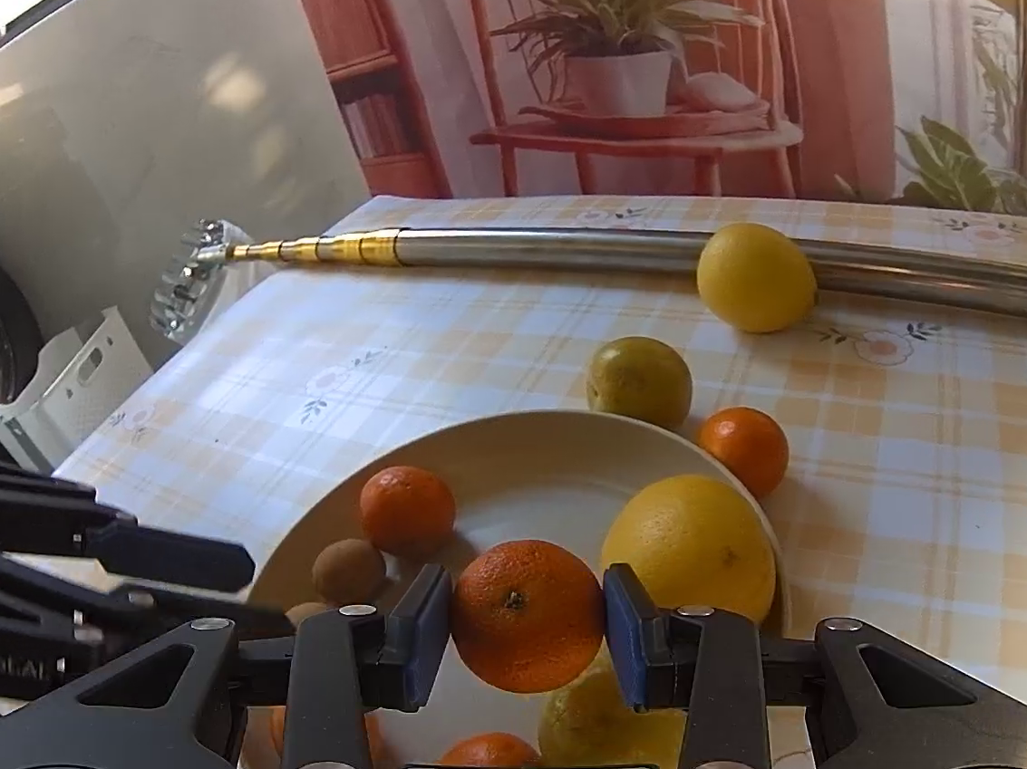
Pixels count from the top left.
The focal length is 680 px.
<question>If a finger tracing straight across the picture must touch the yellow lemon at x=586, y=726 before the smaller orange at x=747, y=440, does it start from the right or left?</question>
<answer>Left.</answer>
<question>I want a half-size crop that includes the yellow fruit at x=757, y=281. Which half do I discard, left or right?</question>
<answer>Left.</answer>
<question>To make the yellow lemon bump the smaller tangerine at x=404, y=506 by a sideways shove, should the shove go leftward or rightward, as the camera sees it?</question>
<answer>Leftward.</answer>
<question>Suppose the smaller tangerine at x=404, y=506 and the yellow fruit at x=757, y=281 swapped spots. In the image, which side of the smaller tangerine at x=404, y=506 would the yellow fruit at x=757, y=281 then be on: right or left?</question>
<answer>Left.</answer>
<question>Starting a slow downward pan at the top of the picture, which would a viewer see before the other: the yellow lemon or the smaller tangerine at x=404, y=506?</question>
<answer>The smaller tangerine.</answer>
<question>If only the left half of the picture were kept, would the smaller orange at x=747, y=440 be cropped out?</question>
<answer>Yes.</answer>
